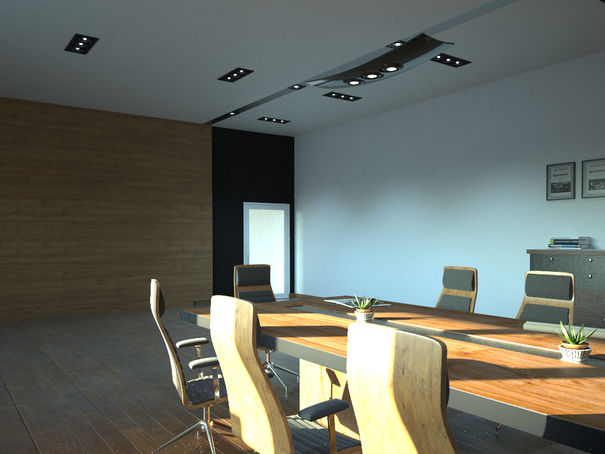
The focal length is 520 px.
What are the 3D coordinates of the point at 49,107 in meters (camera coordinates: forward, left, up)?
(9.03, 4.36, 2.47)

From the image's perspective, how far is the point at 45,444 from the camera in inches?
138

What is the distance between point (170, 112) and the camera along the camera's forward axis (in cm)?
972

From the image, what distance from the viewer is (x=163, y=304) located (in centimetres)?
309

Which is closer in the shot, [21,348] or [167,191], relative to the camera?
[21,348]

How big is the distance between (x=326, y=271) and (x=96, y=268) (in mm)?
4581

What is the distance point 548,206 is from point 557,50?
1993 millimetres

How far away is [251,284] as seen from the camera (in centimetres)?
515

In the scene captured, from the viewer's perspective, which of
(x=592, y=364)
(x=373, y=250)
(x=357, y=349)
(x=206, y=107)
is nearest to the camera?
(x=357, y=349)

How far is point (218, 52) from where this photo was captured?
6568 millimetres

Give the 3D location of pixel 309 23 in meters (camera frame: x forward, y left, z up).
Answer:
(5.69, -0.08, 2.47)

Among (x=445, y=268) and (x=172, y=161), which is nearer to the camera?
(x=445, y=268)

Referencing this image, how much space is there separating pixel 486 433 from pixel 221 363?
221 cm

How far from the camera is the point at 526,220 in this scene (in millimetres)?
7425

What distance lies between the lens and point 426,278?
29.3 ft

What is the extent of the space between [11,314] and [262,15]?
258 inches

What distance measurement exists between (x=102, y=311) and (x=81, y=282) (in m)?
0.66

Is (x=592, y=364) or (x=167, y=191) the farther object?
(x=167, y=191)

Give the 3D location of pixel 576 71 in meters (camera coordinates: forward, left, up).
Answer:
(6.81, -3.57, 2.33)

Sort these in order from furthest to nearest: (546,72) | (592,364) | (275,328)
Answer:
(546,72) > (275,328) > (592,364)

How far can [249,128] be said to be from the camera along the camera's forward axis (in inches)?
439

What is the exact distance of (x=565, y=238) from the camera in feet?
21.8

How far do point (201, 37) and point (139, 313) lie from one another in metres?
5.44
